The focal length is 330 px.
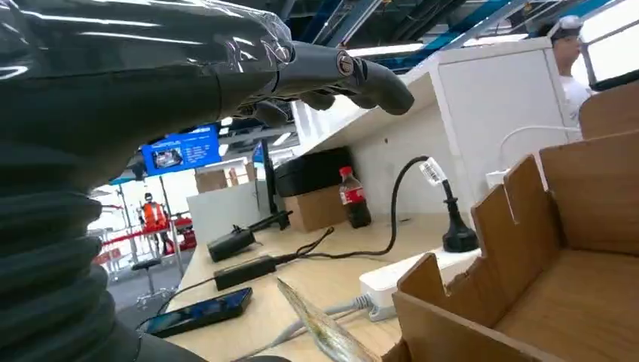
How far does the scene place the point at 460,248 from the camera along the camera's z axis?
33.4 centimetres

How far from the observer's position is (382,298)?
324 mm

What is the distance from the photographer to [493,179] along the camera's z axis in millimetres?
395

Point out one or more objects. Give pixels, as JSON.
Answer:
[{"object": "box wall", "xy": [519, 219]}, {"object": "cola bottle", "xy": [353, 197]}, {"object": "phone", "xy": [197, 311]}]

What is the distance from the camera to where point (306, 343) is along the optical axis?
29.1cm

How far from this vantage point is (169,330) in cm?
40.0
